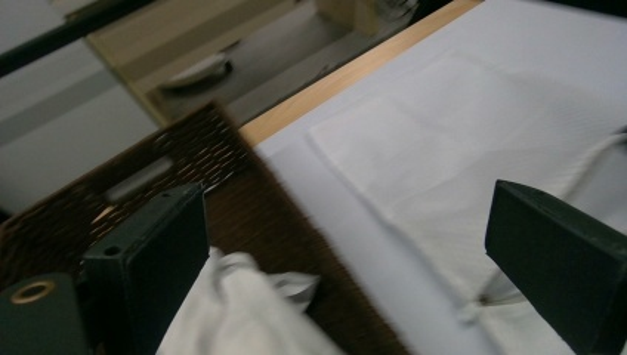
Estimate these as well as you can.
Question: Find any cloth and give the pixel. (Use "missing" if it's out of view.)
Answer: [238, 311]

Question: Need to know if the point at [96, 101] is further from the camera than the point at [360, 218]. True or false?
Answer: true

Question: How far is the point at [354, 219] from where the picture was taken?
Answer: 359 millimetres

